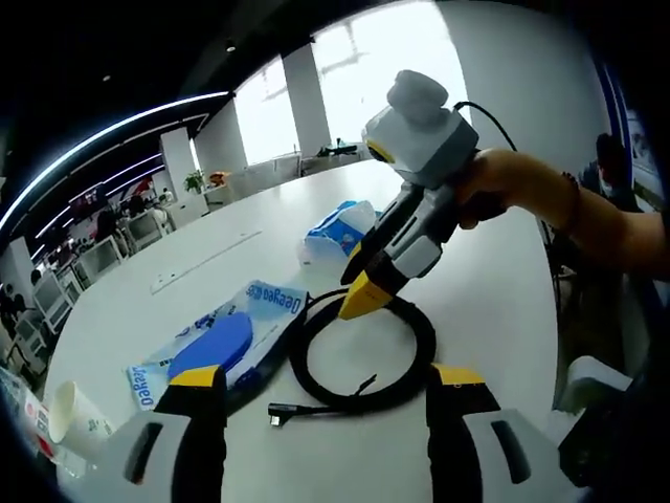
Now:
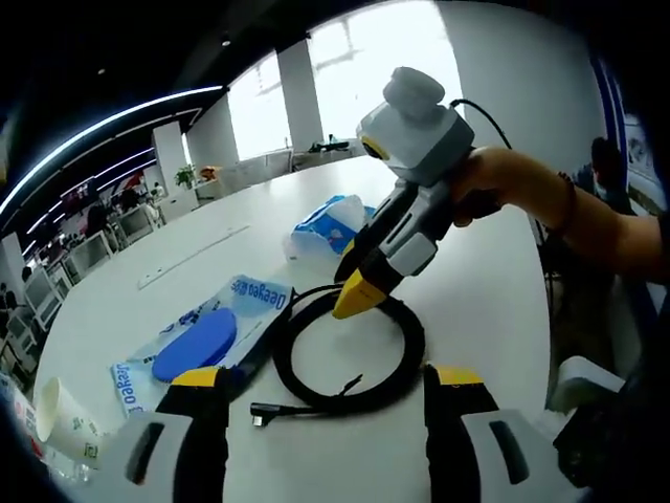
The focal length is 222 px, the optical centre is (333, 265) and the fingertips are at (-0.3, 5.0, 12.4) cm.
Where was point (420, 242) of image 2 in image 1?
[425, 245]
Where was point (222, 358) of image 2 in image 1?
[239, 361]
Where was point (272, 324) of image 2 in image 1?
[288, 328]
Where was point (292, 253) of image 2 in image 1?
[306, 258]
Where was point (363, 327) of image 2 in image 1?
[374, 328]
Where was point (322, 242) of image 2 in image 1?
[335, 247]
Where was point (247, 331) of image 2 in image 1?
[263, 335]
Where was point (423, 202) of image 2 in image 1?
[428, 205]
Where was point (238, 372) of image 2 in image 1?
[255, 374]
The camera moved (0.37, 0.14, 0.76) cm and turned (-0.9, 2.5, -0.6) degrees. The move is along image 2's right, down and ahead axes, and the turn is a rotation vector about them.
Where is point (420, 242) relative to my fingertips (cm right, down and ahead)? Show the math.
Same point in image 1: (425, 245)
Lens distortion: small
Corrected for the turn = (425, 245) rotated by (0.9, -2.5, 0.6) degrees = (414, 243)
Disparity in x = 414 - 420 = -6 px, too small to triangulate
Depth by eye ~ 13.0 cm
Right of the camera ~ 5.4 cm
Down from the camera ~ -1.4 cm
Offset = (right, down, depth) - fingertips = (5.4, -1.4, 13.0) - (-0.3, 5.0, 12.4) = (5.7, -6.4, 0.6) cm
Between the fingers? no
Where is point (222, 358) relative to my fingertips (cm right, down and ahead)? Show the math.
Same point in image 1: (239, 361)
Lens distortion: too large to triangulate
Depth by eye ~ 16.4 cm
Right of the camera ~ -9.7 cm
Down from the camera ~ 8.2 cm
Offset = (right, down, depth) - fingertips = (-9.7, 8.2, 16.4) - (-0.3, 5.0, 12.4) = (-9.4, 3.2, 4.0) cm
Between the fingers? no
